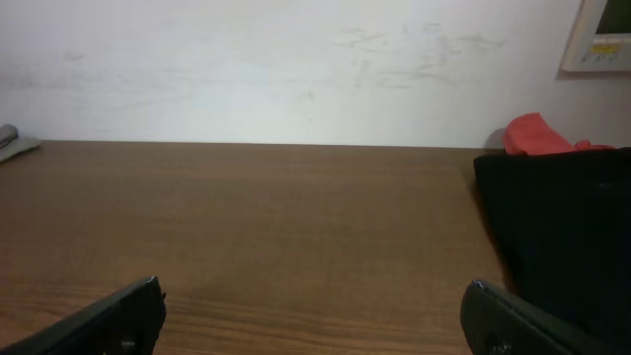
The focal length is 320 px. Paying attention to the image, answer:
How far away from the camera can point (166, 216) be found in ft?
1.44

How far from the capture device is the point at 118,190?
505mm

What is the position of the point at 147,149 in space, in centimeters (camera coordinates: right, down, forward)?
(-33.6, -5.5, 64.8)

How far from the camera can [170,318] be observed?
11.57 inches

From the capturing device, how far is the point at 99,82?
634 millimetres

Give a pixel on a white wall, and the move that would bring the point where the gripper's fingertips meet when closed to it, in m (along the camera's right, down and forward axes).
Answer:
(295,68), offset (-0.031, -0.230, 0.485)

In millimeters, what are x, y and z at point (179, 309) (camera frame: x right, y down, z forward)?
(-126, 126, 303)

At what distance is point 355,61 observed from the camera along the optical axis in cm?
56.3

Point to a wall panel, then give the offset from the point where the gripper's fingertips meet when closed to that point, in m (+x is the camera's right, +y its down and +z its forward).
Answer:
(601,35), offset (0.447, -0.252, 0.396)

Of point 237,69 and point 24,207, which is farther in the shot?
point 237,69

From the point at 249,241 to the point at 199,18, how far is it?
414 millimetres

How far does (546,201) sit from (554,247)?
0.290ft

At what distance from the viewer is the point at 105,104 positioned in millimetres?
654

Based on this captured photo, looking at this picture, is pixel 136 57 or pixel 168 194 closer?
pixel 168 194

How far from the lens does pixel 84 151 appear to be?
647 millimetres

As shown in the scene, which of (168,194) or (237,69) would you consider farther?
(237,69)

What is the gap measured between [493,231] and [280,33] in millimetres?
452

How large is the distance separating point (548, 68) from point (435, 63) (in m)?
0.19

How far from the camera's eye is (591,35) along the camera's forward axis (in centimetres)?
49.2
